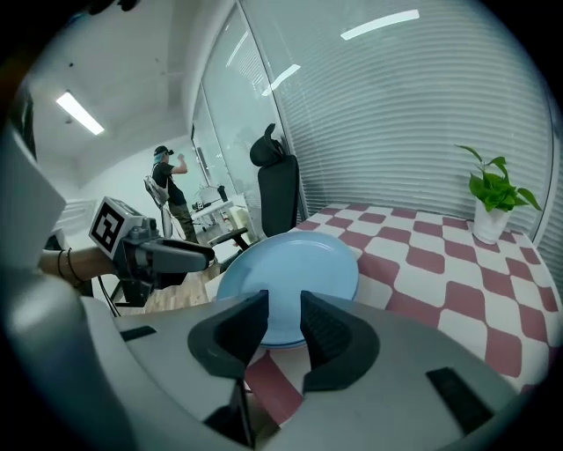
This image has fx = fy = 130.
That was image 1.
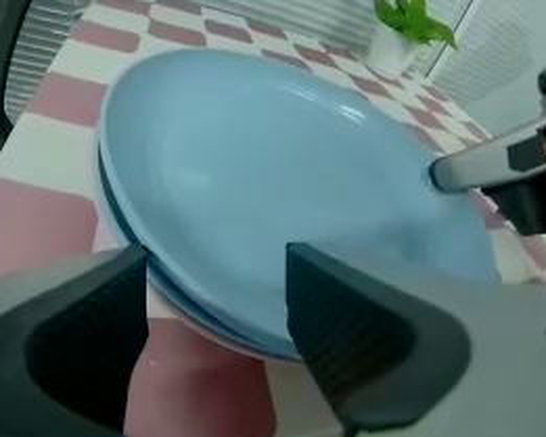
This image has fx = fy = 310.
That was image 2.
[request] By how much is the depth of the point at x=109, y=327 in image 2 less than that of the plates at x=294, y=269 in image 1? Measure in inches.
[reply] 6.7
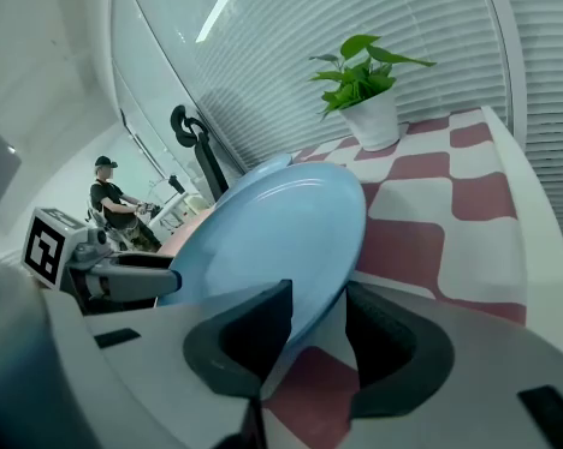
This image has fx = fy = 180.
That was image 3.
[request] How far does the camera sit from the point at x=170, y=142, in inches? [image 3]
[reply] 56.1
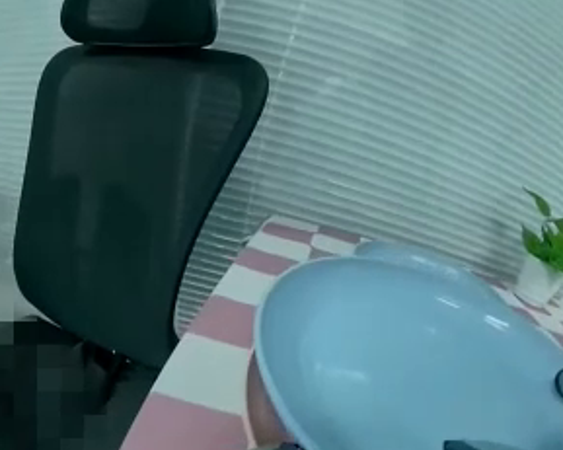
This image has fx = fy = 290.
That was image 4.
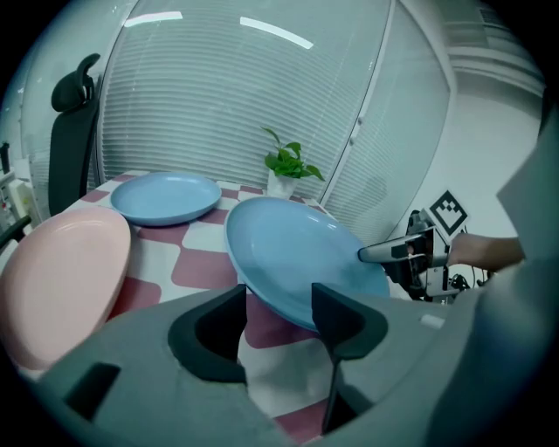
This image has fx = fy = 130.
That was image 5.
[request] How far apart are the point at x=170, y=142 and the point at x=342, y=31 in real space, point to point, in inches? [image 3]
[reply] 65.2
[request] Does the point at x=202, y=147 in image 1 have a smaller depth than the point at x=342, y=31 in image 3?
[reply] No
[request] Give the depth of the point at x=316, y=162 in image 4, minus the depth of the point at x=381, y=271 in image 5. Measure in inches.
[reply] 17.9
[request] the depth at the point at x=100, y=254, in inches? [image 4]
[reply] 19.3
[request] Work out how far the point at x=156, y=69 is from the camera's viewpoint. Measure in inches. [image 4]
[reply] 18.4
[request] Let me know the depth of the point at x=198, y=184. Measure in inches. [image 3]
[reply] 51.8
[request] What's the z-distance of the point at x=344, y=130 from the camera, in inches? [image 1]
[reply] 17.0
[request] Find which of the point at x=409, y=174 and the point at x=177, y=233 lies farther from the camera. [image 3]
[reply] point at x=177, y=233
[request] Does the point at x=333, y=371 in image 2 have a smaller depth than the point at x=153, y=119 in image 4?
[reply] Yes
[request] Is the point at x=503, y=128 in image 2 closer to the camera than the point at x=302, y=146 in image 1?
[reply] No
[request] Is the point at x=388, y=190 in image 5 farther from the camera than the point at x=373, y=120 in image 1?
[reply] Yes
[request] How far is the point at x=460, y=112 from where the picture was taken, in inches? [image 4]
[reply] 20.8
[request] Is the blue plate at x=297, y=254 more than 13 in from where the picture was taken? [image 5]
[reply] No
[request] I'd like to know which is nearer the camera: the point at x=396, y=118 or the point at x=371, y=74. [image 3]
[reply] point at x=371, y=74
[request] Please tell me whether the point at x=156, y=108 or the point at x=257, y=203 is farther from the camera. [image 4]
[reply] point at x=257, y=203
